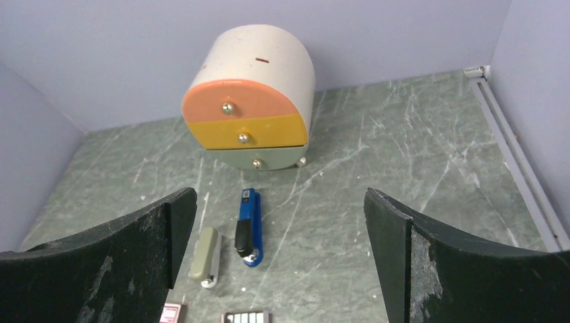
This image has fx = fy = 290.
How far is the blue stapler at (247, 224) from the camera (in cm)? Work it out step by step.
Physical size ≈ 14.7 cm
Endpoints: (246, 189), (249, 266)
Apparent size = √((249 − 246)² + (266 − 189)²) = 77 px
Distance from the camera = focal length × physical size / apparent size = 290 × 14.7 / 77 = 55.4 cm
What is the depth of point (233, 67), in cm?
47.3
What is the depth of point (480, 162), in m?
0.54
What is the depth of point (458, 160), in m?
0.55
